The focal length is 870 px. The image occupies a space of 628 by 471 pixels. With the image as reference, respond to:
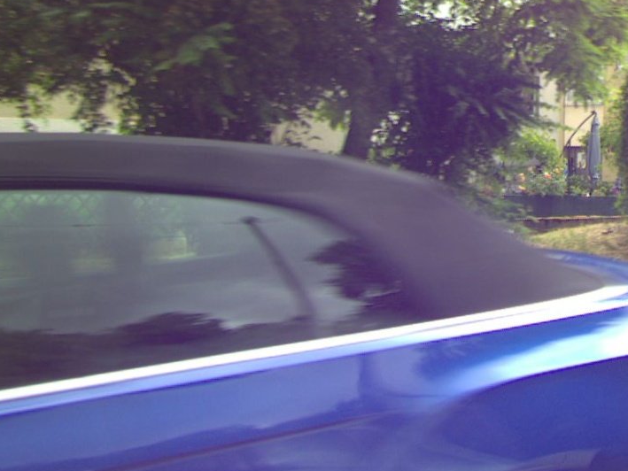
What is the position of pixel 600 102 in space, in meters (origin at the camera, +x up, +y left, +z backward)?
(1.60, -3.59, -10.50)

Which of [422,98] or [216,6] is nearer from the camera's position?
[216,6]

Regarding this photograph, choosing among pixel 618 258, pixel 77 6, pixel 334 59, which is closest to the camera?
pixel 618 258

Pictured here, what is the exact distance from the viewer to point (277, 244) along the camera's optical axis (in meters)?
2.12

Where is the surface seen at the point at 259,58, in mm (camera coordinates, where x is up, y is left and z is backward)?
(1330, 412, -6993)

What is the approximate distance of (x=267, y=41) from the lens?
250 inches

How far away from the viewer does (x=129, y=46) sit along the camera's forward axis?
6835 mm

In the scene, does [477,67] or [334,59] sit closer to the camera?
[334,59]

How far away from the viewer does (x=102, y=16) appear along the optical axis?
20.3 ft

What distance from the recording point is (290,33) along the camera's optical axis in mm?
6346

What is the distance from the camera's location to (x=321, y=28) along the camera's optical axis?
691 cm

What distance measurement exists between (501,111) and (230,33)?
2.76m

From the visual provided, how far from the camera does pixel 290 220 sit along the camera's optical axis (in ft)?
7.39

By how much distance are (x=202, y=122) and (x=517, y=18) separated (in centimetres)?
431

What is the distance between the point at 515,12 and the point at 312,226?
24.9 feet

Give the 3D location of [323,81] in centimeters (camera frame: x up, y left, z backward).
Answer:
(125, -9, -745)

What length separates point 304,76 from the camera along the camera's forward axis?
7.23 metres

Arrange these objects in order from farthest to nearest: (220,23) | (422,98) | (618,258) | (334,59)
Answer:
1. (422,98)
2. (334,59)
3. (220,23)
4. (618,258)

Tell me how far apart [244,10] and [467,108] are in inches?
104

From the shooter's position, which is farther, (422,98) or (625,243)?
(422,98)

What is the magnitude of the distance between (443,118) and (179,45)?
2.91 metres

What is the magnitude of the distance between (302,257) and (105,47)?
5459mm

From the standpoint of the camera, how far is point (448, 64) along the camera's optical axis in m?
9.07
